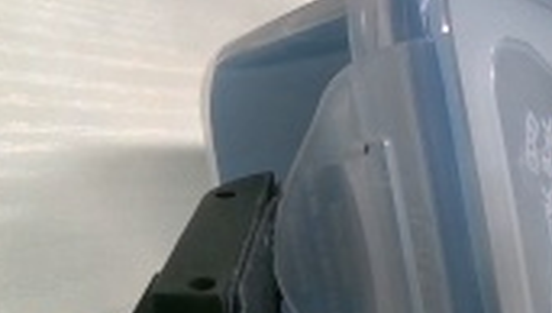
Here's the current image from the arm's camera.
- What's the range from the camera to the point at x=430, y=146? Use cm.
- 10cm.
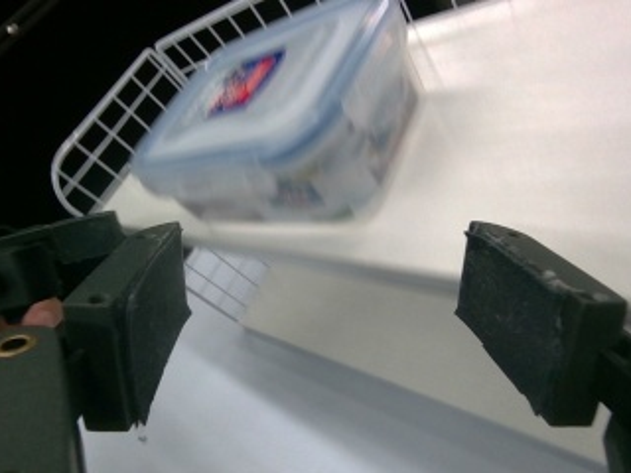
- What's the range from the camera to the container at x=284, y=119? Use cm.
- 14cm.
